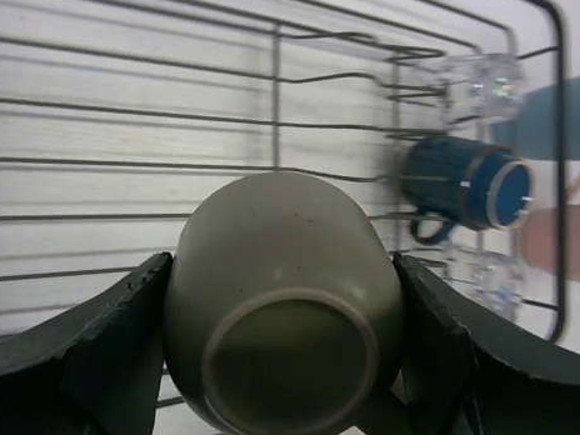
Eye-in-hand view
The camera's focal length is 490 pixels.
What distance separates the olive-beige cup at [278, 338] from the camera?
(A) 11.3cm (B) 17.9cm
A

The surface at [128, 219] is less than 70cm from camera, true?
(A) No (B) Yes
B

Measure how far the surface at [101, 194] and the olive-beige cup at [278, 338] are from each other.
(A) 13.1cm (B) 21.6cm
B

